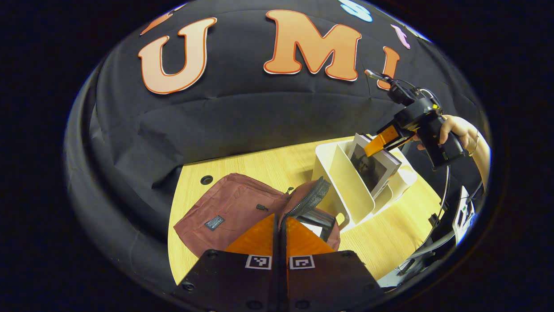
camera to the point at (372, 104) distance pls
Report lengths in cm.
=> 55.9 cm
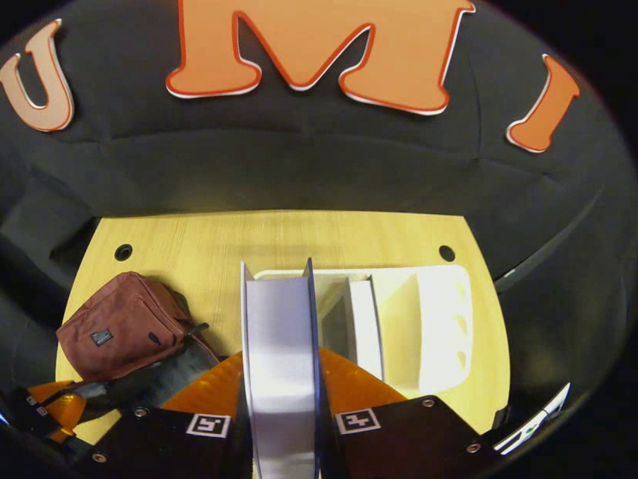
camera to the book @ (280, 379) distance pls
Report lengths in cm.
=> 10.2 cm
